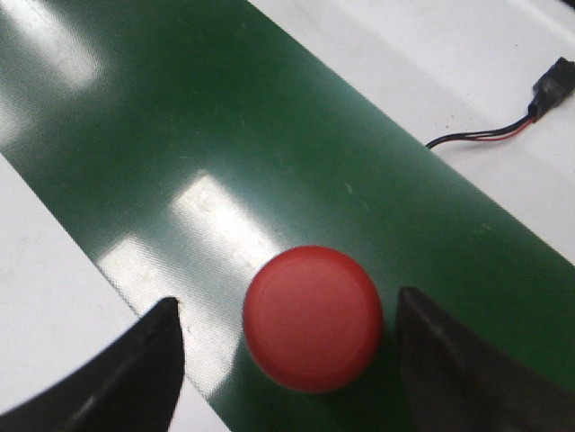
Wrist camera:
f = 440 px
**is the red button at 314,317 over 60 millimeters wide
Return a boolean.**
False

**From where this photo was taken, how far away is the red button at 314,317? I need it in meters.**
Depth: 0.118 meters.

